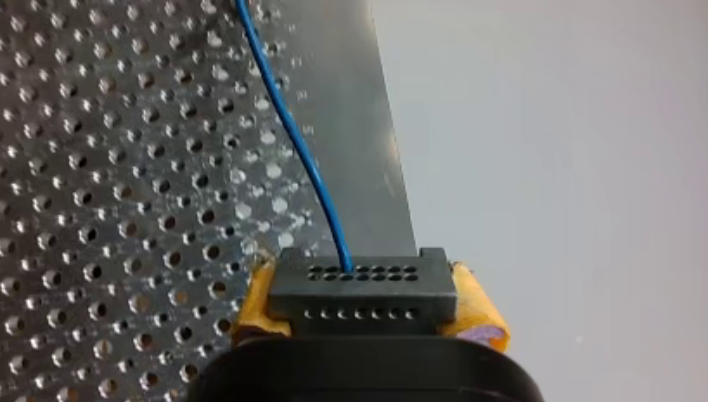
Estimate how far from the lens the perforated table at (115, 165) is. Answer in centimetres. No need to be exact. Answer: Somewhere near 28 cm.
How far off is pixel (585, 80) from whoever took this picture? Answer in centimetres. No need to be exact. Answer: That's 33 cm.
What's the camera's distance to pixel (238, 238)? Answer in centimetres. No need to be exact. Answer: About 28 cm.
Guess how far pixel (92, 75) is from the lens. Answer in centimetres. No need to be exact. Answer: Roughly 28 cm.
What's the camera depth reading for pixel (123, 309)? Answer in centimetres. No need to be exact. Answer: Roughly 27 cm from the viewpoint.
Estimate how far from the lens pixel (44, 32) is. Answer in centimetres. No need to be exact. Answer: Roughly 28 cm from the viewpoint.
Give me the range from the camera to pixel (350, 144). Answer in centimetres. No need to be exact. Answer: The camera is 30 cm from pixel (350, 144).
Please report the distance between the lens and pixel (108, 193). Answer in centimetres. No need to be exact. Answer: Roughly 28 cm.
